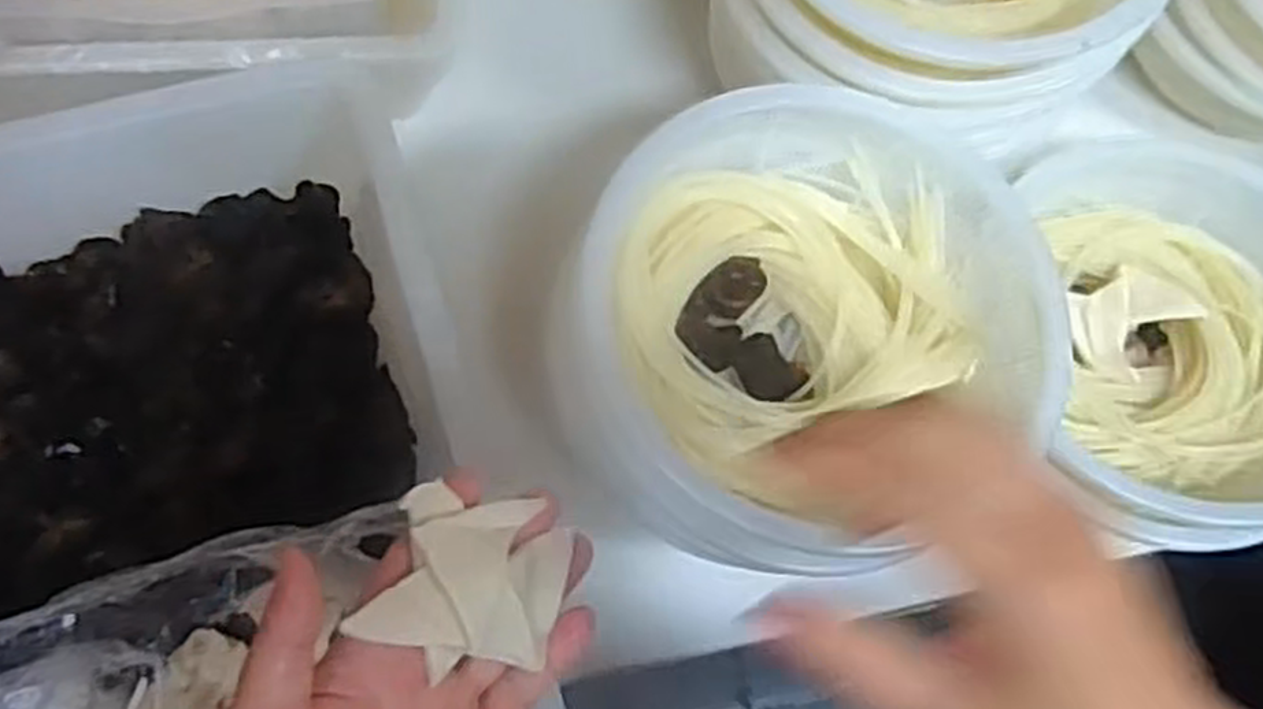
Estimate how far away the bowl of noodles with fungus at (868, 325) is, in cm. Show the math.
Edge pixels: (548, 331), (1069, 331)
Real span ~ 21.6 cm
Apparent span = 1069 - 548 = 521 px
Focal length ~ 1080 px
Distance from the camera = focal length * real span / apparent span = 1080 * 21.6 / 521 = 44.8 cm
